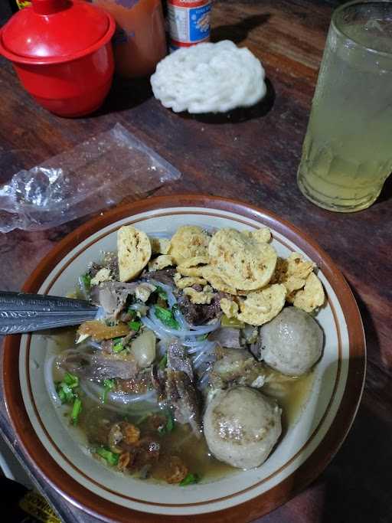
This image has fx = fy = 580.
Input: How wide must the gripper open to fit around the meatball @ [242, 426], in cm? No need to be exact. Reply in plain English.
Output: The breadth of the meatball @ [242, 426] is about 4 centimetres.
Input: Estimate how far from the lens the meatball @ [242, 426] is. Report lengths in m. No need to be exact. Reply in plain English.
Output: Looking through the camera, the meatball @ [242, 426] is about 0.29 metres away.
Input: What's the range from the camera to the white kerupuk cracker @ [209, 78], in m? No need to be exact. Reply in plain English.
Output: Looking through the camera, the white kerupuk cracker @ [209, 78] is about 0.46 metres away.
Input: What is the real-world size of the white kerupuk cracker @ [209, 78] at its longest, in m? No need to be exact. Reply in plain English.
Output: At its longest, the white kerupuk cracker @ [209, 78] measures roughly 0.09 metres.
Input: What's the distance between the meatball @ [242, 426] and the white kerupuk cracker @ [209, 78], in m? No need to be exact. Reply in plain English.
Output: The Euclidean distance from the meatball @ [242, 426] to the white kerupuk cracker @ [209, 78] measures 0.28 metres.
